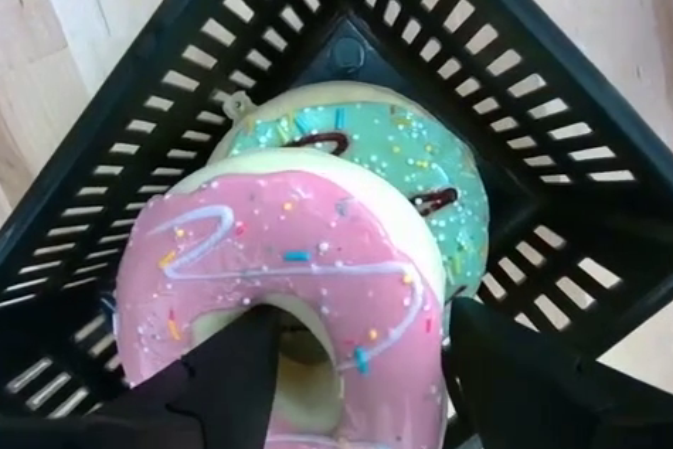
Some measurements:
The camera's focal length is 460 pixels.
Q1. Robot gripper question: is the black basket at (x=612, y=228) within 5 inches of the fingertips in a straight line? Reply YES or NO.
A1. YES

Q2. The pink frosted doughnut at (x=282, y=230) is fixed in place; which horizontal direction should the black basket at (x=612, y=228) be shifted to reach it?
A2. left

